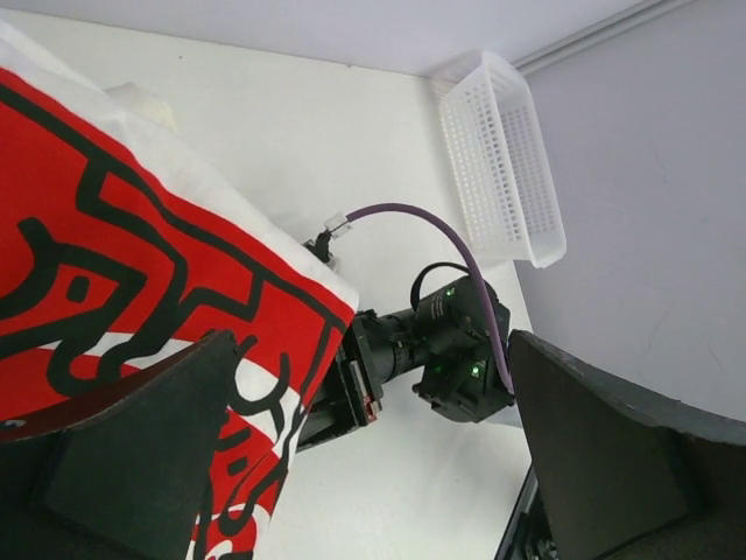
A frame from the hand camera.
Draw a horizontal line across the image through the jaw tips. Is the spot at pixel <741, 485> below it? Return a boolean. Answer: true
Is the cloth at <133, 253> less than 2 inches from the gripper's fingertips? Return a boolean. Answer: false
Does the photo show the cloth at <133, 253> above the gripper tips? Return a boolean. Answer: true
